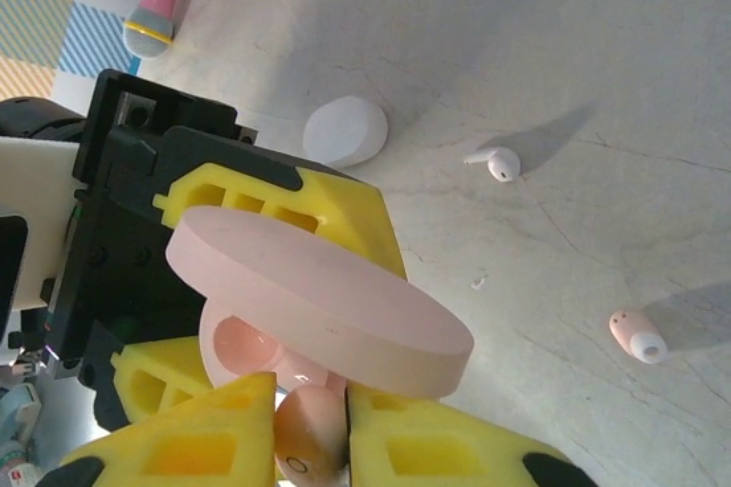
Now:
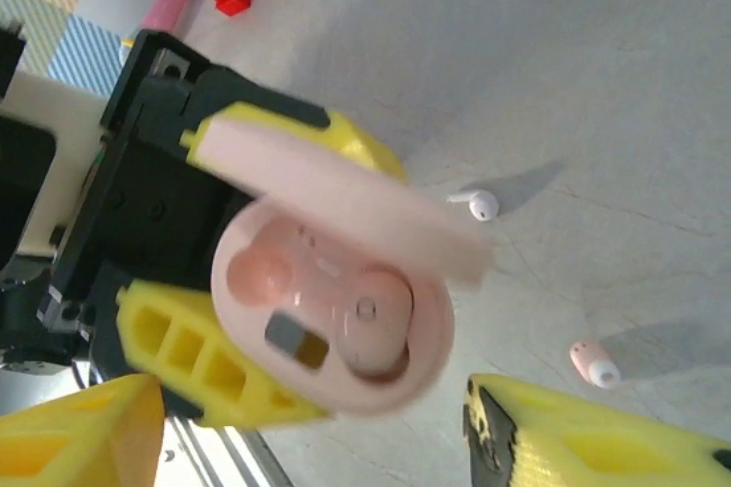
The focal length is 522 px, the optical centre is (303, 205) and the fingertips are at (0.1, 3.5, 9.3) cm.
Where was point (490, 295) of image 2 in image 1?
[517, 263]
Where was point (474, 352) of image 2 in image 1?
[504, 324]
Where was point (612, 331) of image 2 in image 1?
[657, 296]
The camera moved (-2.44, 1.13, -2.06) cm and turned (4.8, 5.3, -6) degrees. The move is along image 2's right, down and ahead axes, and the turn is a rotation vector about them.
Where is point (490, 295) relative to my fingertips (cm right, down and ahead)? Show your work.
Match in image 1: (517, 263)
Lens distortion: small
With the camera's turn undone = (517, 263) rotated by (-4.8, -5.3, 6) degrees = (456, 324)
Shift in x = 456 − 490 = -34 px
Pixels from centre = 456 − 303 = 153 px
Depth = (focal length × move right − pixels from centre × move ahead) ÷ shift = (522 × (-2.44) − 153 × (-2.06)) ÷ (-34) = (-1273.68 − (-315.18)) ÷ (-34) = -958.5 ÷ (-34) = 28.2 cm
Right of the camera = (x − centre x) × depth ÷ focal length = (490 − 303) × 28.2 ÷ 522 = 10.1 cm
Down from the camera = (y − centre y) × depth ÷ focal length = (295 − 205) × 28.2 ÷ 522 = 4.9 cm
Offset = (right, down, depth) − fingertips = (10.1, 4.9, 28.2) − (0.1, 3.5, 9.3) = (10.0, 1.4, 18.9) cm
Between the fingers? no
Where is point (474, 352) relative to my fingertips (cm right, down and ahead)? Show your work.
Match in image 1: (504, 324)
Lens distortion: small
With the camera's turn undone = (504, 324) rotated by (-4.8, -5.3, 6) degrees = (439, 385)
Shift in x = 439 − 474 = -35 px
Pixels from centre = 439 − 303 = 136 px
Depth = (focal length × move right − pixels from centre × move ahead) ÷ shift = (522 × (-2.44) − 136 × (-2.06)) ÷ (-35) = (-1273.68 − (-280.16)) ÷ (-35) = -993.52 ÷ (-35) = 28.4 cm
Right of the camera = (x − centre x) × depth ÷ focal length = (474 − 303) × 28.4 ÷ 522 = 9.3 cm
Down from the camera = (y − centre y) × depth ÷ focal length = (352 − 205) × 28.4 ÷ 522 = 8.0 cm
Offset = (right, down, depth) − fingertips = (9.3, 8.0, 28.4) − (0.1, 3.5, 9.3) = (9.2, 4.5, 19.1) cm
Between the fingers? no
